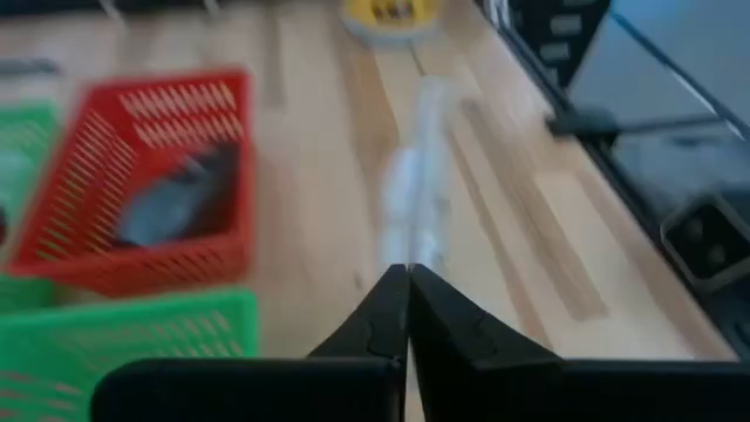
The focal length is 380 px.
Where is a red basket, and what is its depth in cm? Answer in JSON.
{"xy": [149, 121], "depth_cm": 28.3}
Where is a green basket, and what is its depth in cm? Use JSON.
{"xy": [66, 345], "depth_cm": 17.4}
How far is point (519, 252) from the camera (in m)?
0.248
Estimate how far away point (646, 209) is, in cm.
26.8
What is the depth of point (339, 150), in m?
0.303
